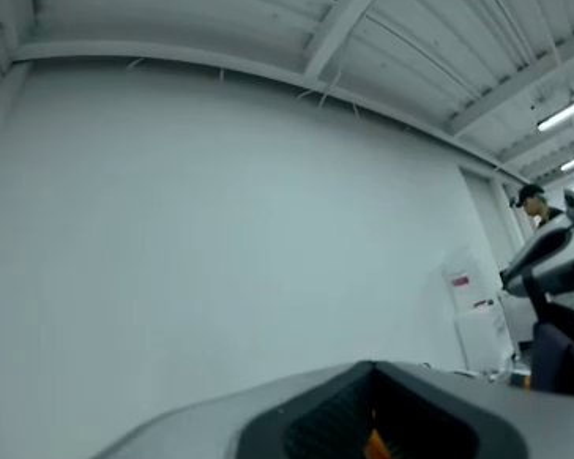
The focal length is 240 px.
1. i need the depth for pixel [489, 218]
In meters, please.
It's about 2.97 metres away.
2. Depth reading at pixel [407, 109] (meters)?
Its depth is about 2.45 metres.
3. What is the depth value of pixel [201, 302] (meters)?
Approximately 1.20 metres.
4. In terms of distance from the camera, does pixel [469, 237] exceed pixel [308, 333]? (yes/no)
Yes
